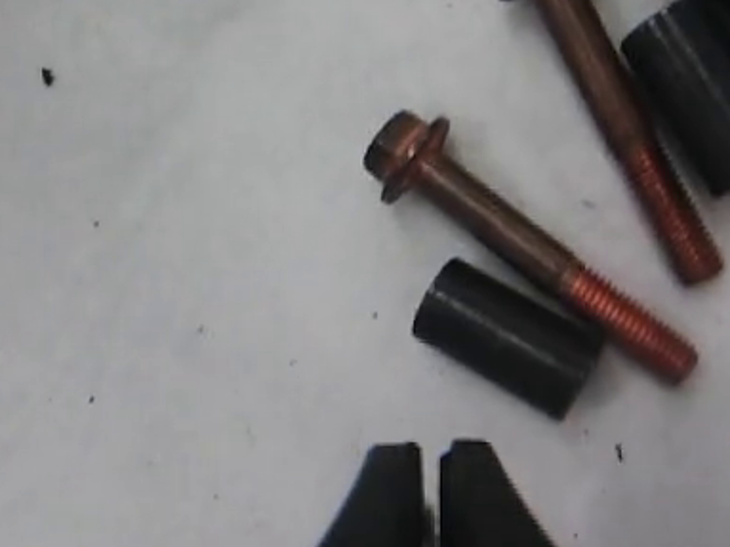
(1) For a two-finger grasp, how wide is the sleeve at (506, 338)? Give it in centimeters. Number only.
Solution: 1.7
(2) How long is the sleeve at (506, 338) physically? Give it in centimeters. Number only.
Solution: 3.3
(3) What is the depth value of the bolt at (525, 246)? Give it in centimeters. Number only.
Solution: 17.7
